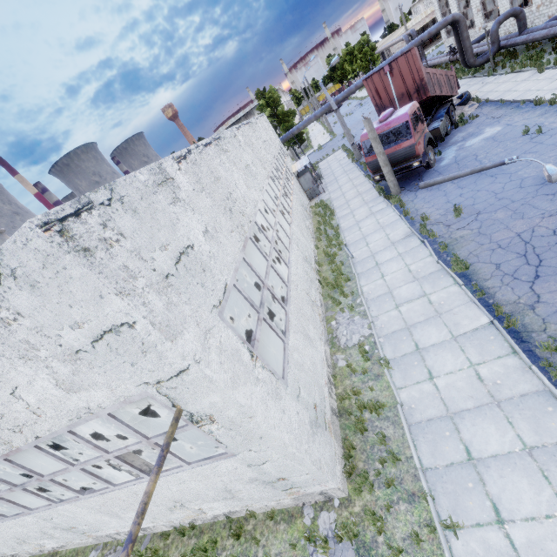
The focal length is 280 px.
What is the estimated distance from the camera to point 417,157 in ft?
49.0

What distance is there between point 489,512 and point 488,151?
1558 cm

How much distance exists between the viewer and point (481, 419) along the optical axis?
20.2 ft

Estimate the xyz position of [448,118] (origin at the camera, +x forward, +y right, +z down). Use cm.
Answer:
(1822, 1113, -1045)

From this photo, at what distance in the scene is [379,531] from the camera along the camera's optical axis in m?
5.64

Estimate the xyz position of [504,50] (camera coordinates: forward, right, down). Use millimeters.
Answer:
(25234, 20464, -20621)

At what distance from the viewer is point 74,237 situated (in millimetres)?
3471

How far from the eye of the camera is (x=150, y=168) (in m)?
5.61

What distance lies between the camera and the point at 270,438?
5305 mm

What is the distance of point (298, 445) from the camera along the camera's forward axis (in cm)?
566

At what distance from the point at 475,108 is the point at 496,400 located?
2110 cm

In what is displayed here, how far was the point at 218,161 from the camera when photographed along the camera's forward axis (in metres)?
9.21

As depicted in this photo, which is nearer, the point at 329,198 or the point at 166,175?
the point at 166,175

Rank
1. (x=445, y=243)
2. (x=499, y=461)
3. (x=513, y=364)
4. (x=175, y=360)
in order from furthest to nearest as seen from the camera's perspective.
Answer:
(x=445, y=243), (x=513, y=364), (x=499, y=461), (x=175, y=360)

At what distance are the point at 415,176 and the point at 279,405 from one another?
53.5 ft

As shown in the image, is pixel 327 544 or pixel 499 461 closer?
pixel 499 461

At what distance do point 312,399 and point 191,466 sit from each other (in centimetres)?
319

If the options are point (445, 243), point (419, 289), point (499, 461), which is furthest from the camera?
point (445, 243)

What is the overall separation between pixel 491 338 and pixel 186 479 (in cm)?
838

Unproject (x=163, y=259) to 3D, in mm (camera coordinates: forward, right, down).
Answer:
(4688, -1941, -315)

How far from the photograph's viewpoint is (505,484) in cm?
522

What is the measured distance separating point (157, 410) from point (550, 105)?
2487 centimetres
